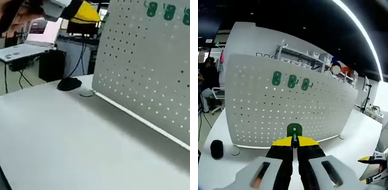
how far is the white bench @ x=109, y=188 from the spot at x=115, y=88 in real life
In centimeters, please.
31.9

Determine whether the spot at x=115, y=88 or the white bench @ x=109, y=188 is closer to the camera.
white bench @ x=109, y=188

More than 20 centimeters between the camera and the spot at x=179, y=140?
Yep.

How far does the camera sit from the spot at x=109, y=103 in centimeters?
51.3

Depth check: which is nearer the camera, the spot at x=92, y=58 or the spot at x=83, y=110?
spot at x=83, y=110

